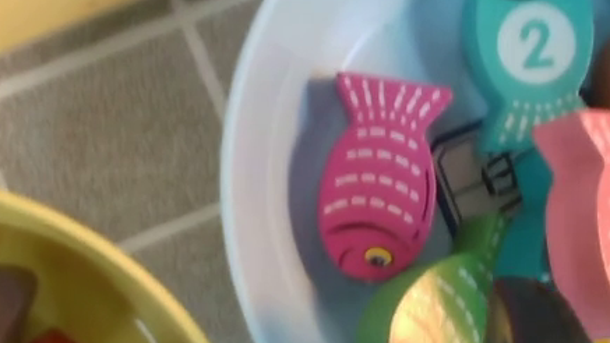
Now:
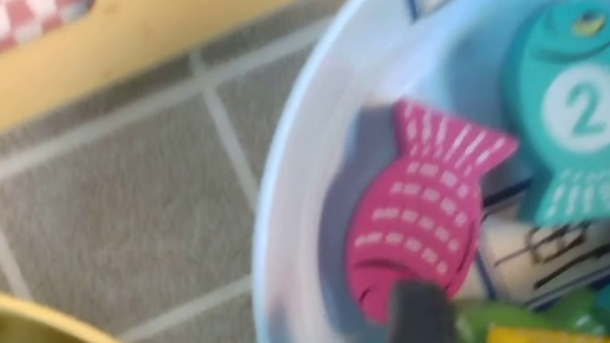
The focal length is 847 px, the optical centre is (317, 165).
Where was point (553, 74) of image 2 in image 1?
[507, 11]
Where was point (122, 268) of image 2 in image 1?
[103, 189]
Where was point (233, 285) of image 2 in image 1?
[208, 207]
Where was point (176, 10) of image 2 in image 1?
out of view
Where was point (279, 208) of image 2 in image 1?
[248, 124]
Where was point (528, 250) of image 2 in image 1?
[484, 183]
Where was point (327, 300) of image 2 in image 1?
[292, 219]
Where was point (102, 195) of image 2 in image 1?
[86, 121]
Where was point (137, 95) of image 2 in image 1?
[120, 28]
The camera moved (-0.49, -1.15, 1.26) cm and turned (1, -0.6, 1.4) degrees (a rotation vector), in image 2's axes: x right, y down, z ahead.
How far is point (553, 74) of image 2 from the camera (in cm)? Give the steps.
In image 1: (507, 11)
Lens distortion: small
Without the rotation = (507, 11) rotated by (-1, 0.6, -1.4) degrees = (512, 21)
Disparity in y = 21 - 74 = -53 px
Pixels from centre = 21 - 165 = -144 px
Depth = (focal length · move down - pixels from centre · move ahead) / disparity = (847 · (-1.15) - (-144) · 1.26) / (-53) = (-974.05 - (-181.44)) / (-53) = -792.61 / (-53) = 15.0 cm
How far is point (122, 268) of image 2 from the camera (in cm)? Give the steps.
In image 1: (103, 189)
Lens distortion: small
Without the rotation = (103, 189) rotated by (-1, 0.6, -1.4) degrees = (113, 209)
Disparity in y = 209 - 268 = -59 px
Pixels from centre = 209 - 165 = 44 px
Depth = (focal length · move down - pixels from centre · move ahead) / disparity = (847 · (-1.15) - 44 · 1.26) / (-59) = (-974.05 - 55.44) / (-59) = -1029.49 / (-59) = 17.4 cm
